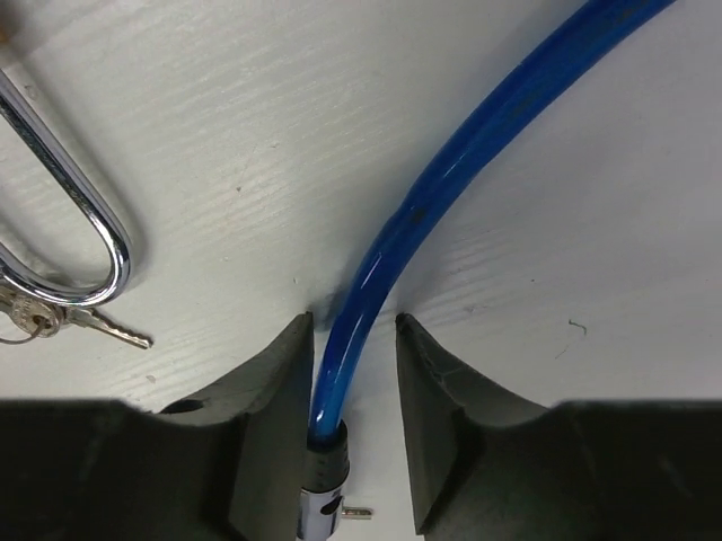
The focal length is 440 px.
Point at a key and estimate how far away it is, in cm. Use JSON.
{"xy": [88, 318], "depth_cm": 15.4}
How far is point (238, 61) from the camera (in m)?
0.109
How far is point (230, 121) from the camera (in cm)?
11.7
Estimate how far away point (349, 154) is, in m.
0.121
